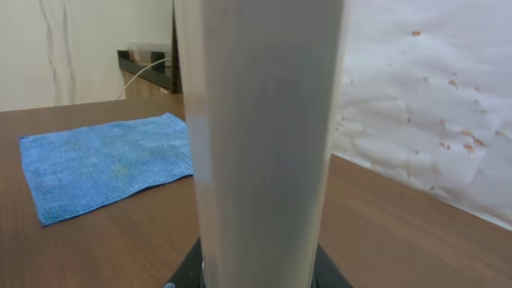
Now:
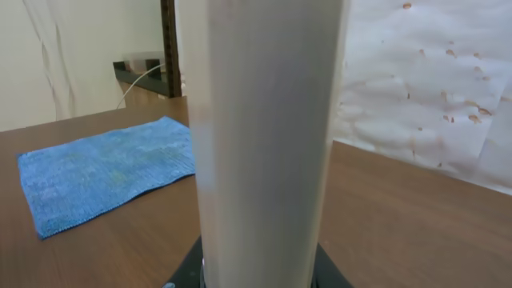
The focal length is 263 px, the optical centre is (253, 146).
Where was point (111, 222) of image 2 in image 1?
[112, 216]
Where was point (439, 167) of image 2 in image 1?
[431, 190]
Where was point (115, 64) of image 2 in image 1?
[119, 52]
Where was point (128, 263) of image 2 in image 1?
[128, 258]
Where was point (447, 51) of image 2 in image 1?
[450, 81]
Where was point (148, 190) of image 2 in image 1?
[150, 186]
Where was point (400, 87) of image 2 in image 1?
[401, 110]
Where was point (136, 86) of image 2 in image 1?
[139, 77]
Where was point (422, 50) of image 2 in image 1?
[425, 78]
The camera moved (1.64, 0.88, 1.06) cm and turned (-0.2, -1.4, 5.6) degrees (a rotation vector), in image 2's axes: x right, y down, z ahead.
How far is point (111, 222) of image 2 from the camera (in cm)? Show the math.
Match in image 1: (112, 216)
Lens distortion: small
Without the rotation = (112, 216) rotated by (0.2, 1.4, -5.6) degrees = (128, 227)
Shift in x = 128 - 111 = 17 px
Pixels from centre = 128 - 253 = -125 px
Depth = (focal length * move right - pixels from centre * move ahead) / shift = (263 * 1.64 - (-125) * 1.06) / 17 = (431.32 - (-132.5)) / 17 = 563.82 / 17 = 33.2 cm
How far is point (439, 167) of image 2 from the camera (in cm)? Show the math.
Match in image 1: (431, 190)
Lens distortion: small
Without the rotation = (431, 190) rotated by (0.2, 1.4, -5.6) degrees = (444, 172)
Shift in x = 444 - 439 = 5 px, too small to triangulate
Depth ~ 42.3 cm
